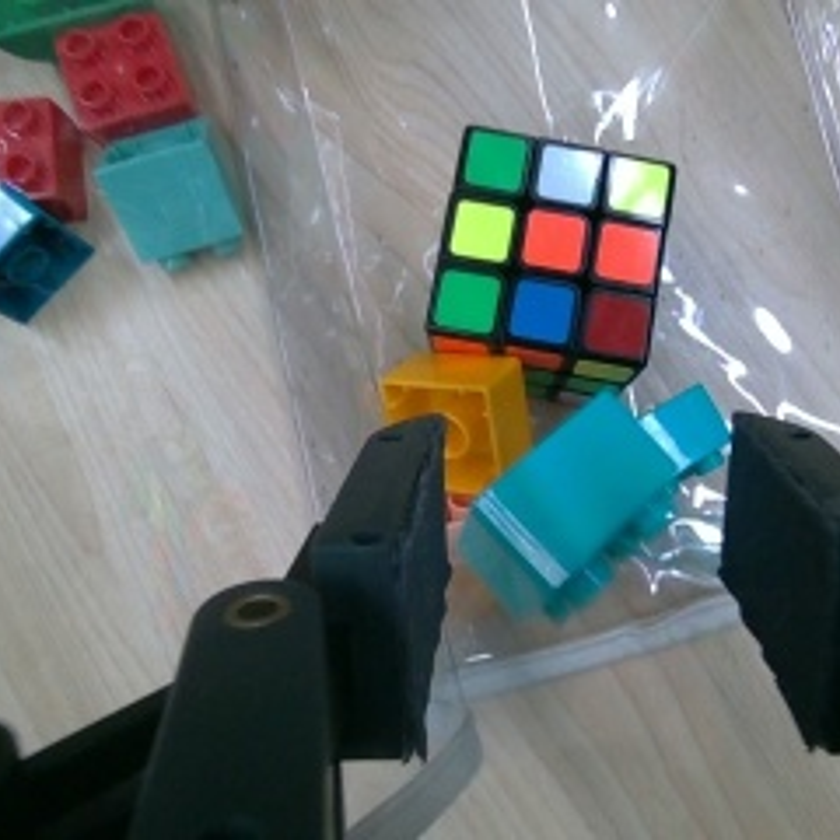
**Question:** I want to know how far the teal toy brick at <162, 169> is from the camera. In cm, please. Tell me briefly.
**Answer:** Along the camera's viewing axis, the teal toy brick at <162, 169> is 21.4 centimeters out.

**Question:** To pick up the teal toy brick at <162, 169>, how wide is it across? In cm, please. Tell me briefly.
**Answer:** The teal toy brick at <162, 169> is approximately 3.3 centimeters in width.

